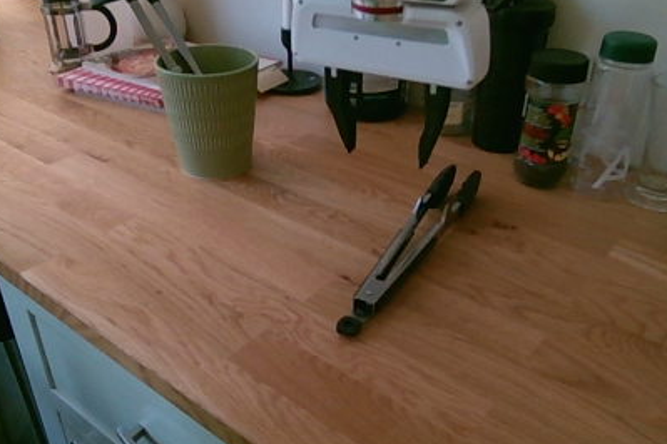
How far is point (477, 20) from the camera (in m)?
0.57
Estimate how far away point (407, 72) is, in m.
0.62
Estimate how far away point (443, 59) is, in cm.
59.1
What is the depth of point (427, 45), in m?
0.59
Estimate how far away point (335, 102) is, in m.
0.69
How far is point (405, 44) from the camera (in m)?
0.60
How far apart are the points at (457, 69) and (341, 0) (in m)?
0.13
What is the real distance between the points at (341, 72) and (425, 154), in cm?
11.9
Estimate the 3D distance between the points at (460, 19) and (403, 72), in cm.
8.0
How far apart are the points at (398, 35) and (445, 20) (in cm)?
5.2
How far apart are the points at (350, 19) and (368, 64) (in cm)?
4.6
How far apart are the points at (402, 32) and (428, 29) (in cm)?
2.7
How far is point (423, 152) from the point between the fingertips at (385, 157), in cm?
5.4
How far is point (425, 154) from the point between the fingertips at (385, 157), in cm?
5.5
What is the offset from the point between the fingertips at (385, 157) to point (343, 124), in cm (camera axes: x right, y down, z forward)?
-4.5, -3.5, -0.5
